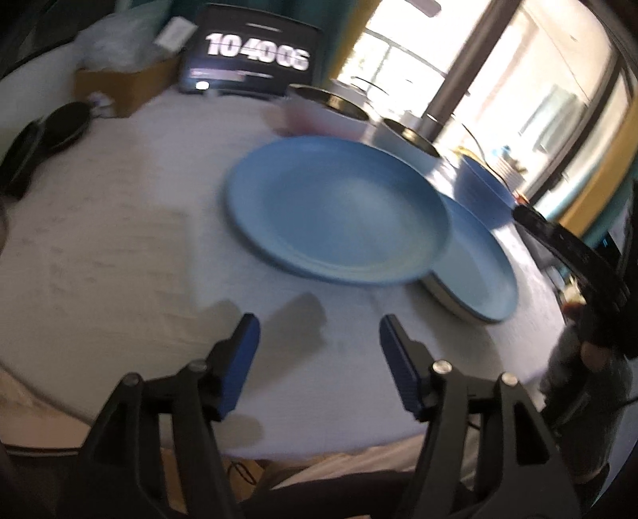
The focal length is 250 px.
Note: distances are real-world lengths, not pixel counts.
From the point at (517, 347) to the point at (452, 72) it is 73.0 cm.
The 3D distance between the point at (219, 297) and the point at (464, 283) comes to 25.5 cm.
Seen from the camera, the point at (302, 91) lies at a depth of 28.5 cm.
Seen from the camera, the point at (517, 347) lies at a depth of 22.7 cm.
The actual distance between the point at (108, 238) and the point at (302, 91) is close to 29.9 cm.
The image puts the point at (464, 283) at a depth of 24.7 cm.
